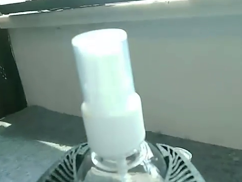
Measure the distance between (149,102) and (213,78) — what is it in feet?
0.457

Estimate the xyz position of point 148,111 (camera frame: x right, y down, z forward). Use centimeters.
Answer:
(6.0, 4.3, 48.0)

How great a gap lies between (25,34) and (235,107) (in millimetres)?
530

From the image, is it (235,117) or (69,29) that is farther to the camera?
(69,29)

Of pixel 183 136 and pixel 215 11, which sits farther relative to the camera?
pixel 183 136

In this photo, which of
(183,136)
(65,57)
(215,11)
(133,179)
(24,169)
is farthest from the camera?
(65,57)

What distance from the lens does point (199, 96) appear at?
0.408 m

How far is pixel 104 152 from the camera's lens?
9.6 cm

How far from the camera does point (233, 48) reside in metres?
0.351

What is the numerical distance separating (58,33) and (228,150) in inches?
17.48

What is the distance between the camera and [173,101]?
0.442m

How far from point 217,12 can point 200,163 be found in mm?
240

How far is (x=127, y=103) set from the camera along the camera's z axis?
0.294ft

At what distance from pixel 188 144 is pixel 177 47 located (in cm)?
18.5

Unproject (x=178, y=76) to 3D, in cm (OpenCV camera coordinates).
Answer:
(10.7, -2.6, 41.8)

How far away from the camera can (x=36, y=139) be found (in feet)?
1.697

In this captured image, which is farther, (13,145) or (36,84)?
(36,84)

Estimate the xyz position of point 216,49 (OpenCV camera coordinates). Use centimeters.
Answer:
(15.5, -6.8, 36.5)

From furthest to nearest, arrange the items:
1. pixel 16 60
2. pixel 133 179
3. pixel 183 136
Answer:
pixel 16 60
pixel 183 136
pixel 133 179

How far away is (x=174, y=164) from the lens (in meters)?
0.097

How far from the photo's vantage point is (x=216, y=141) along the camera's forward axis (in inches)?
16.39

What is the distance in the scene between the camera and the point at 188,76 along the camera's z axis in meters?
0.407

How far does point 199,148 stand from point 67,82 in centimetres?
36.0
